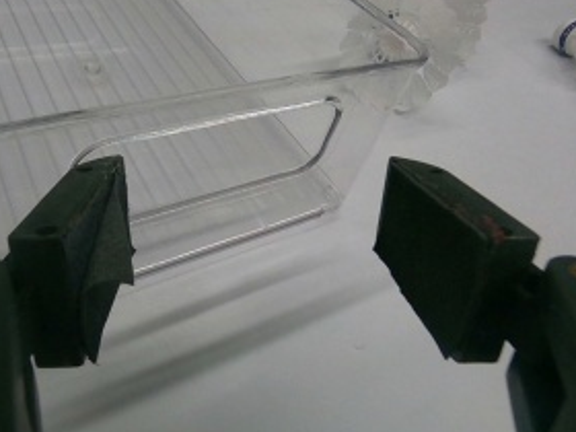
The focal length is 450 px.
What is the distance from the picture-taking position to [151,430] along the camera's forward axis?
0.589 ft

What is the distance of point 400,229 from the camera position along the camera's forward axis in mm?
104

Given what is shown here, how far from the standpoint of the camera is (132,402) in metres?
0.184

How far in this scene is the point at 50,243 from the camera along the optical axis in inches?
2.72

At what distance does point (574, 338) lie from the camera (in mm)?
66

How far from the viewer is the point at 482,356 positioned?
0.290 feet

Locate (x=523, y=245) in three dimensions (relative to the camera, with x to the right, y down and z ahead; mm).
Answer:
(39, 5, 81)

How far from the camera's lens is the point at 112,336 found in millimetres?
198

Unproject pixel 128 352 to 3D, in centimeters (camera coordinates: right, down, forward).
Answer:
(-7.3, 6.3, 19.6)

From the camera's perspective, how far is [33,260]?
6.9 cm

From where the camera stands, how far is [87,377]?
183mm

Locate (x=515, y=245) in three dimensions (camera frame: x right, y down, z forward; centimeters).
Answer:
(3.8, 0.5, 8.0)
